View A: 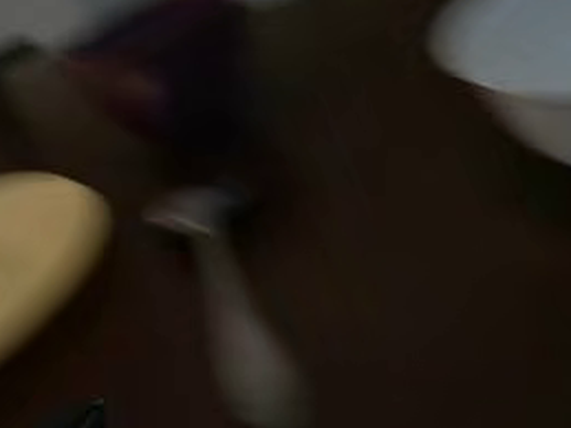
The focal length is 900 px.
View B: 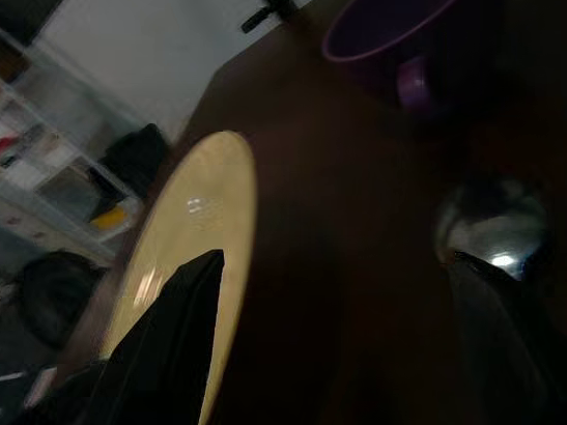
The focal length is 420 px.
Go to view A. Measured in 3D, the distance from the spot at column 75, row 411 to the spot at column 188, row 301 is 253 millimetres.
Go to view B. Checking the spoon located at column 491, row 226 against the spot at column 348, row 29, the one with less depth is the spoon located at column 491, row 226.
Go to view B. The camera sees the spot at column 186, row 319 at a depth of 79 millimetres.
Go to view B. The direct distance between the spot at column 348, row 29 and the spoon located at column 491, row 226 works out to 144 millimetres.
